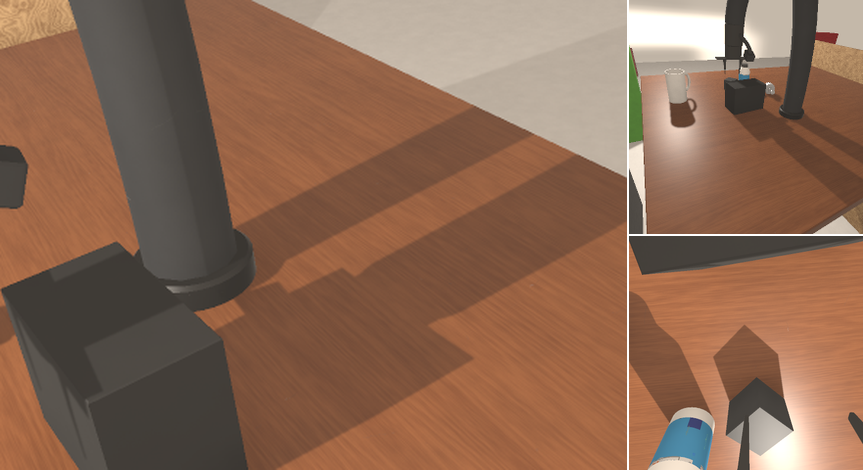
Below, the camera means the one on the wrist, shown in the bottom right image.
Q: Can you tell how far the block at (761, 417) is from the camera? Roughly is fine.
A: Approximately 0.16 meters.
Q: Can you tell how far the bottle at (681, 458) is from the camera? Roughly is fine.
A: Approximately 0.16 meters.
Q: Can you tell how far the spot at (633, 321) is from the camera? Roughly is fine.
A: Approximately 0.17 meters.
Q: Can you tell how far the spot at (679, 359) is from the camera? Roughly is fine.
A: Approximately 0.19 meters.
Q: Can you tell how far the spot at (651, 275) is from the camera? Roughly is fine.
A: Approximately 0.15 meters.
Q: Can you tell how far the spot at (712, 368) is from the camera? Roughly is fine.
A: Approximately 0.19 meters.
